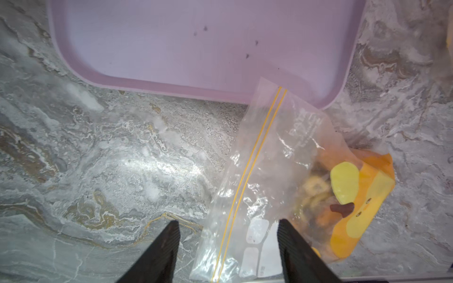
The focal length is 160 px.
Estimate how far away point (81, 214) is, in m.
0.18
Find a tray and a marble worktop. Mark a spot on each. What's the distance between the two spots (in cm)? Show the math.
Tray: pixel (196, 36), depth ~ 14.9 cm
Marble worktop: pixel (98, 159), depth ~ 16.7 cm
Offset across the image ~ 15.3 cm
Depth offset = 16.7 - 14.9 = 1.8 cm
Total distance = sqrt(offset across the image**2 + depth offset**2) = sqrt(15.3**2 + 1.8**2) = 15.4 cm
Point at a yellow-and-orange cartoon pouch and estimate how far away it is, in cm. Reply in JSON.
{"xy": [355, 196], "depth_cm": 16.2}
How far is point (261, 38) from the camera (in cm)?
15.7
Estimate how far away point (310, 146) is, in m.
0.14
